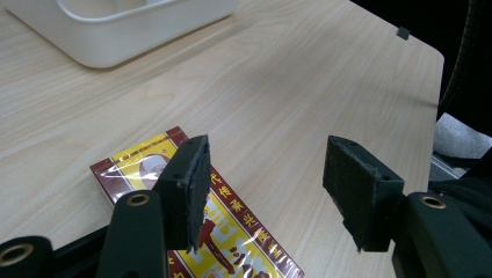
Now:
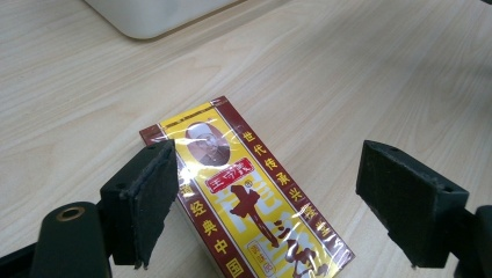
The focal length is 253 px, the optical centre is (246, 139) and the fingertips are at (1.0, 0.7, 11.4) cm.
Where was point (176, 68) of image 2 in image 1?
[130, 97]
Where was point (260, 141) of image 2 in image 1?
[214, 170]
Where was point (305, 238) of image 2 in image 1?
[259, 261]
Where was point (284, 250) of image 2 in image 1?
[240, 276]
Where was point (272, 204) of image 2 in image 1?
[227, 231]
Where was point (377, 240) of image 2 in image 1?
[325, 255]
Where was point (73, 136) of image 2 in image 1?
[11, 172]
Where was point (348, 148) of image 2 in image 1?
[297, 170]
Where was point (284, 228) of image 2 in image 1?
[239, 254]
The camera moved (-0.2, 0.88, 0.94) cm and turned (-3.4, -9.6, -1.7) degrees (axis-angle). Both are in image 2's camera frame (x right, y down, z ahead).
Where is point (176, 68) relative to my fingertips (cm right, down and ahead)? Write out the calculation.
Match in image 1: (130, 97)
Lens distortion: small
With the camera's turn undone = (130, 97) rotated by (3.4, 9.6, 1.7) degrees = (178, 82)
Disparity in y = 82 - 68 = 14 px
Pixels from centre = 82 - 139 = -57 px
Depth = (focal length · move down - pixels from centre · move ahead) / disparity = (253 · 0.88 - (-57) · 0.94) / 14 = (222.64 - (-53.58)) / 14 = 276.22 / 14 = 19.7 cm
Right of the camera = (x - centre x) · depth / focal length = (176 - 246) · 19.7 / 253 = -5.5 cm
Down from the camera = (y - centre y) · depth / focal length = (68 - 139) · 19.7 / 253 = -5.5 cm
From the fingertips = (right, down, depth) - fingertips = (-5.5, -5.5, 19.7) - (1.0, 0.7, 11.4) = (-6.5, -6.2, 8.3) cm
Between the fingers? no
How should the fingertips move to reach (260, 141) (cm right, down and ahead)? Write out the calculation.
Match in image 1: (214, 170)
Lens distortion: small
With the camera's turn undone = (214, 170) rotated by (3.4, 9.6, 1.7) degrees = (256, 154)
Disparity in y = 154 - 141 = 13 px
Pixels from centre = 154 - 139 = 15 px
Depth = (focal length · move down - pixels from centre · move ahead) / disparity = (253 · 0.88 - 15 · 0.94) / 13 = (222.64 - 14.1) / 13 = 208.54 / 13 = 16.0 cm
Right of the camera = (x - centre x) · depth / focal length = (260 - 246) · 16.0 / 253 = 0.9 cm
Down from the camera = (y - centre y) · depth / focal length = (141 - 139) · 16.0 / 253 = 0.1 cm
From the fingertips = (right, down, depth) - fingertips = (0.9, 0.1, 16.0) - (1.0, 0.7, 11.4) = (-0.1, -0.6, 4.6) cm
Between the fingers? no
